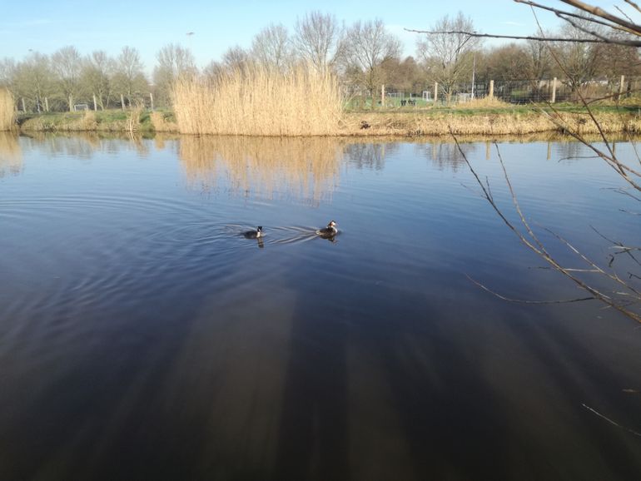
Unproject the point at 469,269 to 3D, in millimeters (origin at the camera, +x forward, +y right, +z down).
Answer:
(6336, 2024, 391)

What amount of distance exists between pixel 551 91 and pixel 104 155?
31.0 meters

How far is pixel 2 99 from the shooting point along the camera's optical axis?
3045cm

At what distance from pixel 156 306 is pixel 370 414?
2882mm

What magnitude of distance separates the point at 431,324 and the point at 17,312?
4493 mm

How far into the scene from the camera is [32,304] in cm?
528

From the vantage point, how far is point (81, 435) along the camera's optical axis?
3.38m

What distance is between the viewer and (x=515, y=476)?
3072mm

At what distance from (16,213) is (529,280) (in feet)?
30.7

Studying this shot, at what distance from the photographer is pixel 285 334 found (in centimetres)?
468

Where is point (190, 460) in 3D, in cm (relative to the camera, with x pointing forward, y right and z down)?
(317, -89, 150)

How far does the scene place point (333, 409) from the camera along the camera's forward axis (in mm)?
3627

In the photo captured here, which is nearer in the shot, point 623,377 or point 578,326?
point 623,377

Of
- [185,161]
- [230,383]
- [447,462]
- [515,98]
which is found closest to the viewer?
[447,462]

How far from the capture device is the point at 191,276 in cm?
611

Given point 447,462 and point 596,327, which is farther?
point 596,327

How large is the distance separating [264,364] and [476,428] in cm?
184

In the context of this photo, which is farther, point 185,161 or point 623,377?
point 185,161

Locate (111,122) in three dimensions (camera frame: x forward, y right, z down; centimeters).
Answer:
(3256, -1460, -824)

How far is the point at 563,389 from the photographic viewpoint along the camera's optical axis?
385cm

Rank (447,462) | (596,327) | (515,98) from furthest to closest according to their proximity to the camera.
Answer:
(515,98)
(596,327)
(447,462)

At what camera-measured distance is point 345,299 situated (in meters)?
5.49

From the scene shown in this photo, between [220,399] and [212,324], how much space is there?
1243 millimetres
